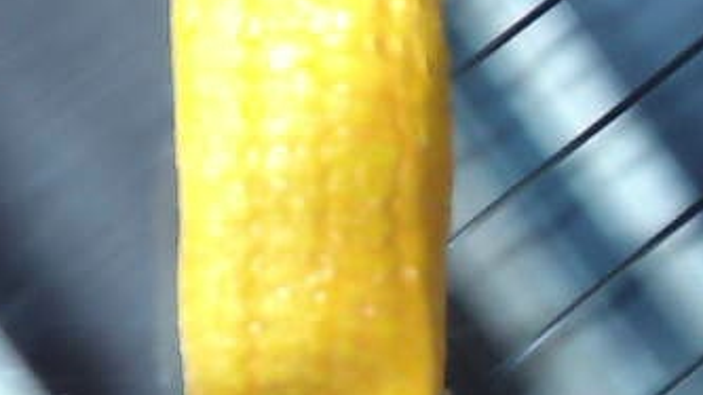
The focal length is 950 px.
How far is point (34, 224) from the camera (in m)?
0.232
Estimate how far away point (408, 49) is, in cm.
10.8
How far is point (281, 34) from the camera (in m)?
0.105
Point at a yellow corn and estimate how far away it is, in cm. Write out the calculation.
Location: (311, 64)
Endpoints: (180, 254), (441, 249)
Apparent size = sqrt((441 - 180)^2 + (254 - 249)^2) = 261 px
Actual size ≈ 3.1 cm
Depth = focal length * actual size / apparent size = 950 * 3.1 / 261 = 11.3 cm
